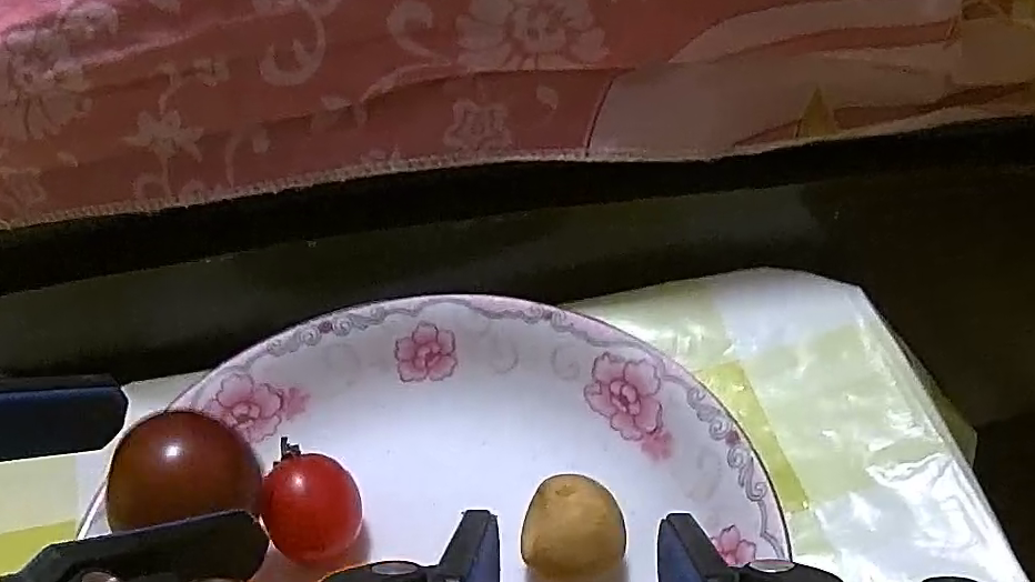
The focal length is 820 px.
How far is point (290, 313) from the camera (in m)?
0.264
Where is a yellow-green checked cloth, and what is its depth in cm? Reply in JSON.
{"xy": [832, 394], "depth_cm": 23.9}
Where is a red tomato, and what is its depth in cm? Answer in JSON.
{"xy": [312, 505], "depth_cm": 19.9}
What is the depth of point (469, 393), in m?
0.237
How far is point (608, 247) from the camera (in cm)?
26.7
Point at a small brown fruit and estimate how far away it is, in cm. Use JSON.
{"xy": [573, 533], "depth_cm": 18.6}
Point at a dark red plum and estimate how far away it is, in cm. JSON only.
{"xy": [182, 472], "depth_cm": 18.1}
